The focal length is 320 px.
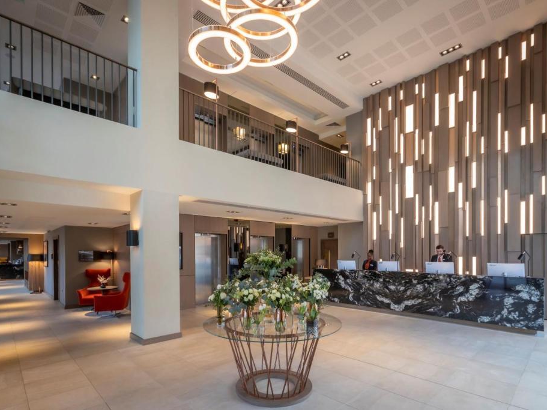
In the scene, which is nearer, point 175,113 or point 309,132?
point 175,113

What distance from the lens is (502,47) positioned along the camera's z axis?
27.8 ft

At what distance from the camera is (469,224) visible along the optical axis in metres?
8.78

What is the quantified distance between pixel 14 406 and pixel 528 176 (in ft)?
34.5

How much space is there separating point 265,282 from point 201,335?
3389 millimetres

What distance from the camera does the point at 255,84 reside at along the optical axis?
10.8 metres

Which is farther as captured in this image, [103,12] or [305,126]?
[305,126]

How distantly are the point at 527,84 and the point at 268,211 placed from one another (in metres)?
7.23

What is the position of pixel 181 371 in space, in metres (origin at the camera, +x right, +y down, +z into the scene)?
(-1.30, 2.36, 4.58)

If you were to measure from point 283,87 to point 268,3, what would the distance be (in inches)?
246

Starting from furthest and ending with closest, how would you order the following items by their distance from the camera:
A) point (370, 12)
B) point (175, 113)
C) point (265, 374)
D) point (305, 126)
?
1. point (305, 126)
2. point (370, 12)
3. point (175, 113)
4. point (265, 374)

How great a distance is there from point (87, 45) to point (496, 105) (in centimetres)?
1068

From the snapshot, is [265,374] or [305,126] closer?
[265,374]

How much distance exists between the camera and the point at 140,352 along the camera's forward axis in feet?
17.8

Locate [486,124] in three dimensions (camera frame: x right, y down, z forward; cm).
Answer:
(570, -216, 867)

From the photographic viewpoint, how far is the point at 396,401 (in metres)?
3.65

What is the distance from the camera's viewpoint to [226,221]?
1068 centimetres

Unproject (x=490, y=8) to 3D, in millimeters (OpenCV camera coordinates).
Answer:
(4977, -4506, 7399)

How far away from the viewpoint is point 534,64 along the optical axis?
7986 mm

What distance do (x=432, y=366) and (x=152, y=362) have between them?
4.17m

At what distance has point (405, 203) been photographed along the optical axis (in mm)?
10261

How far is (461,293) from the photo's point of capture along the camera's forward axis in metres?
7.13

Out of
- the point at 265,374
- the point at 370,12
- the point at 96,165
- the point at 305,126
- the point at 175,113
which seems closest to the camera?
the point at 265,374
